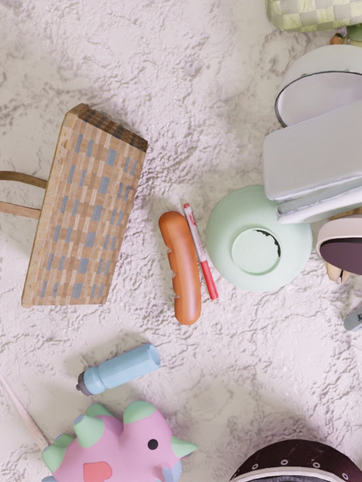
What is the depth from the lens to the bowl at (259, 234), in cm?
82.4
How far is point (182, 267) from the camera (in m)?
0.836
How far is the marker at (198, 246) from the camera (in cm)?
86.3
